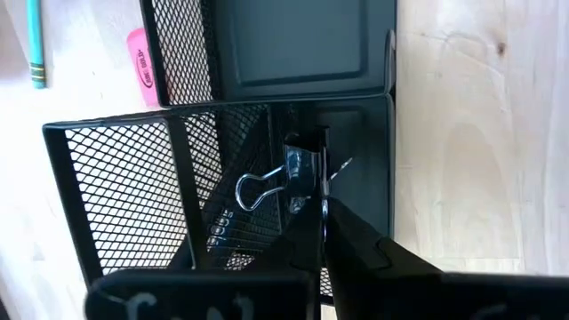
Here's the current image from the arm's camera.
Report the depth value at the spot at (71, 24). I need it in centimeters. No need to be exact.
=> 21 cm
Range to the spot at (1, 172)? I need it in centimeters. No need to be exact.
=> 30 cm
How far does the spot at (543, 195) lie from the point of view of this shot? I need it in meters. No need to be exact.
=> 0.13 m
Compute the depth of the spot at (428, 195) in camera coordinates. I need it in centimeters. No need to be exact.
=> 15 cm
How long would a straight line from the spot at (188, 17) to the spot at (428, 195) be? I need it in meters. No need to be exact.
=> 0.16 m
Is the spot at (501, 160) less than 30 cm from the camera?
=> yes
